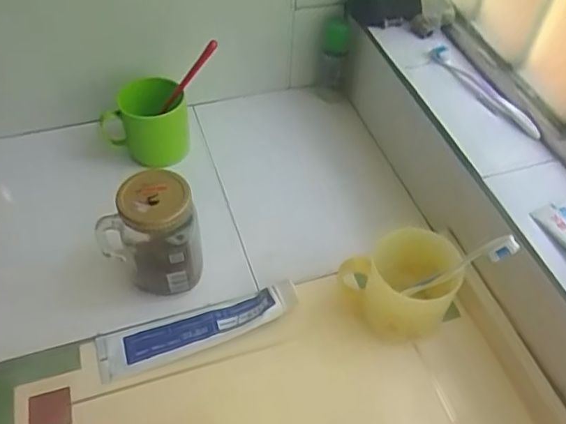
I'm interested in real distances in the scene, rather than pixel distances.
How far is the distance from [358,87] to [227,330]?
0.438 m

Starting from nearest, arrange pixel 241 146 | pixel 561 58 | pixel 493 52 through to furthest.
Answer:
pixel 561 58
pixel 493 52
pixel 241 146

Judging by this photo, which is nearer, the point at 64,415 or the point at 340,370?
the point at 64,415

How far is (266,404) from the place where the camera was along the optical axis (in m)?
0.590

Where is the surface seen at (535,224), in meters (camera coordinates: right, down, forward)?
(0.243, 0.012, 0.533)

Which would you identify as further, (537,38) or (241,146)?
(241,146)

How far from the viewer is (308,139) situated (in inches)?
37.13

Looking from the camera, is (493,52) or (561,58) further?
(493,52)

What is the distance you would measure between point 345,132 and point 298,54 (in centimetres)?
15.0

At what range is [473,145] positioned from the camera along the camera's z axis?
0.621 metres

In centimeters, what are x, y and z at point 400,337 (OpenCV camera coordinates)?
(12.4, 13.2, 58.2)

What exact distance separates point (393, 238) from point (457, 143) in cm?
15.0

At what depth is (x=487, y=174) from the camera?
0.588 metres

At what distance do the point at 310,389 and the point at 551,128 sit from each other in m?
0.394

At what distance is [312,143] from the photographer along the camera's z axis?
0.943m

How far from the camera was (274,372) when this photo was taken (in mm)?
598

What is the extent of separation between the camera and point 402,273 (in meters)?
0.588

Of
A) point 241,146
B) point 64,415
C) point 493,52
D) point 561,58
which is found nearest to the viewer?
point 64,415

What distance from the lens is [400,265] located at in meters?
0.582

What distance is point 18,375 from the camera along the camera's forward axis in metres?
0.568

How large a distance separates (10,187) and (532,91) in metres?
0.765

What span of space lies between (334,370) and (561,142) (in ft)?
1.155

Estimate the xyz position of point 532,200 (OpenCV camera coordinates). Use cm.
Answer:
(25.1, -1.2, 55.8)
